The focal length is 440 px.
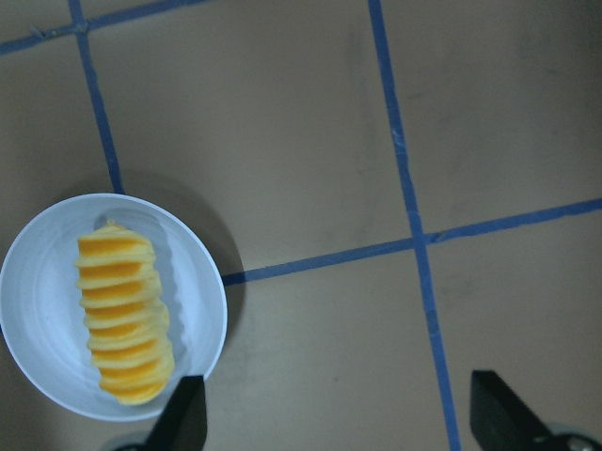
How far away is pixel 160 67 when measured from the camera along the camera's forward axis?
36.7cm

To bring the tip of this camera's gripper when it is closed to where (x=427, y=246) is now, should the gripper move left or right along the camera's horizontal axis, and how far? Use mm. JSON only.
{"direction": "right", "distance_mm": 95}

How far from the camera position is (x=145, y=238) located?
1.191ft

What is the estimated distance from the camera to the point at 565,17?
1.136 ft

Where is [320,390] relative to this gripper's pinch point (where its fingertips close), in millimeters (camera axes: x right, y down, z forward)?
(4, 92, 237)

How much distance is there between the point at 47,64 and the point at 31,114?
0.148ft

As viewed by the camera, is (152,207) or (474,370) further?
(474,370)

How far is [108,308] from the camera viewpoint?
13.73 inches

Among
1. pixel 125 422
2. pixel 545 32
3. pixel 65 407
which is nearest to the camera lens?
pixel 545 32

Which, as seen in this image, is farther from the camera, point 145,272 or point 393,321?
point 393,321

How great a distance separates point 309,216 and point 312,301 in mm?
75

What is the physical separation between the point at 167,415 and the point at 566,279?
36.6cm

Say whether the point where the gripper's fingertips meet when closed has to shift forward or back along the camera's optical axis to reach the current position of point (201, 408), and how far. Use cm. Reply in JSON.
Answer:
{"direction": "back", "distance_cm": 2.0}

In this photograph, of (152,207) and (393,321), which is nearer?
(152,207)

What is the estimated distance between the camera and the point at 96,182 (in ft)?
1.259

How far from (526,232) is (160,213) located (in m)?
0.307

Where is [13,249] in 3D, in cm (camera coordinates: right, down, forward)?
(-24.4, 2.0, 36.8)

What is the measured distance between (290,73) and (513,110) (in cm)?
18.5

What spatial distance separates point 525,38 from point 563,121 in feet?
0.245

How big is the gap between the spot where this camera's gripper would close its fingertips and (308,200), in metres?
0.230

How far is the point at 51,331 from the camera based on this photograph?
39.9cm

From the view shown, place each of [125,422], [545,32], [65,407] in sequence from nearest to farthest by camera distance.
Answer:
1. [545,32]
2. [65,407]
3. [125,422]

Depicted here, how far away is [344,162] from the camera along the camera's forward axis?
370 mm

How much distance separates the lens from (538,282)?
37.5 cm

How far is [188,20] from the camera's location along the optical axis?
14.21 inches

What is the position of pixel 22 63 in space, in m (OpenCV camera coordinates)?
(-0.241, -0.139, 0.373)

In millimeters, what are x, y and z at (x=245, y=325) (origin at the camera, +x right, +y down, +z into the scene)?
(-52, 90, 393)
